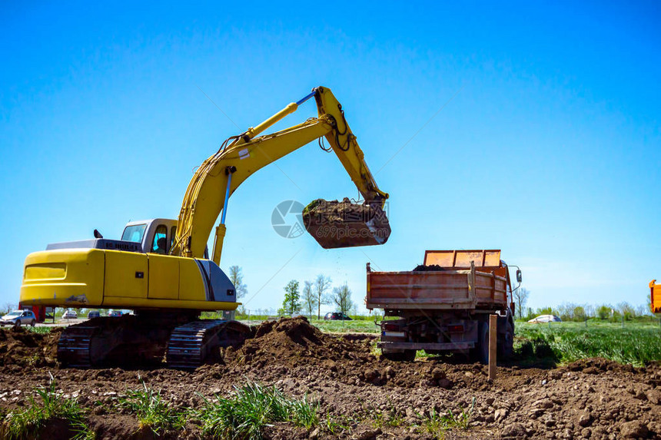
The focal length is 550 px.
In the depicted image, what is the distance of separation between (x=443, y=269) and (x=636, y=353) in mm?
5012

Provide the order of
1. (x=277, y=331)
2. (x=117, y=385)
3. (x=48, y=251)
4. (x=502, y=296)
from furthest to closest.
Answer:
(x=502, y=296)
(x=277, y=331)
(x=48, y=251)
(x=117, y=385)

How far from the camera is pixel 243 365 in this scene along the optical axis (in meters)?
10.6

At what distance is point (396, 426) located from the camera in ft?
23.3

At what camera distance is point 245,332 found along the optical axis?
43.3ft

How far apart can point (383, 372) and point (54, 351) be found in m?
8.05

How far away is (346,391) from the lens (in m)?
8.33

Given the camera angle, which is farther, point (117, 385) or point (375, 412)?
point (117, 385)

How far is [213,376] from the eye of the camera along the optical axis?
9.84 metres

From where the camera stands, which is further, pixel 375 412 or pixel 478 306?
pixel 478 306

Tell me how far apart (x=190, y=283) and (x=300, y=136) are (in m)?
5.10

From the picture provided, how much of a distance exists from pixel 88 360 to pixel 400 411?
728cm

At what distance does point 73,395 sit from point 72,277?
9.80 feet

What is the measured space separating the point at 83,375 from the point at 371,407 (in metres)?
5.59

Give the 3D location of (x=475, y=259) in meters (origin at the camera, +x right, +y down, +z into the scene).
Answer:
(4.35, 1.20, 16.45)

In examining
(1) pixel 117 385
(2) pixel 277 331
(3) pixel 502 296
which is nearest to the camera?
(1) pixel 117 385

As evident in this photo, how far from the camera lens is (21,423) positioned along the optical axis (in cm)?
713

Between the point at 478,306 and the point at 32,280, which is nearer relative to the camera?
the point at 32,280

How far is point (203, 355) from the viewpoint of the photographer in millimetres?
11375

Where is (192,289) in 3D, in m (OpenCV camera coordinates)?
(-2.95, 1.50, 11.72)

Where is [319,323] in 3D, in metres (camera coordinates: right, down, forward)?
(-0.84, 7.80, 41.22)

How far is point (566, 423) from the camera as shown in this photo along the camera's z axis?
6.86 m

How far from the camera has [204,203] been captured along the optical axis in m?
12.7
